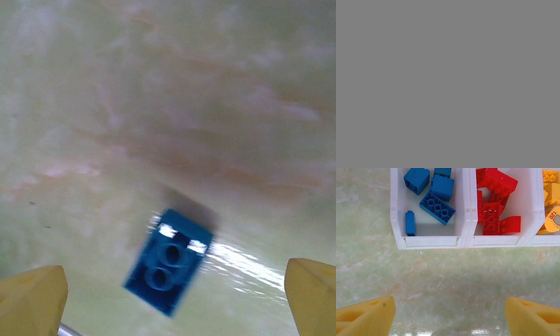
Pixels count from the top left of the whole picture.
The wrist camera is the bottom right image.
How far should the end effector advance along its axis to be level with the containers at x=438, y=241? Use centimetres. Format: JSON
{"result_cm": 15.2}
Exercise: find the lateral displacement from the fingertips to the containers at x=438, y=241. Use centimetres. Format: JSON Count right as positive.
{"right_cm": -2.2}
